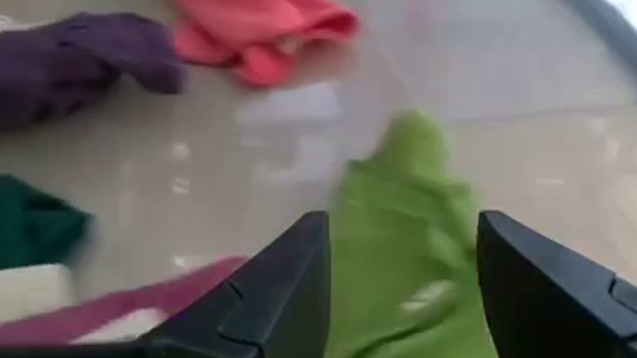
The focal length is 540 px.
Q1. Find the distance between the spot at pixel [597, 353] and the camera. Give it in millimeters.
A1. The depth is 63 mm.

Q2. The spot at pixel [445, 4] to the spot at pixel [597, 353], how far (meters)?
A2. Around 0.270 m, point to point.

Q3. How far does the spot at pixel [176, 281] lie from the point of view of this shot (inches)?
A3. Looks like 9.3 in.

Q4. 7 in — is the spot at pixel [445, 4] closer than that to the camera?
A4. No

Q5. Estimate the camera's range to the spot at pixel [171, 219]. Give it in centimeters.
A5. 30.5 cm or so.

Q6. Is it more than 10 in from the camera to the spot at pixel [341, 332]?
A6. No

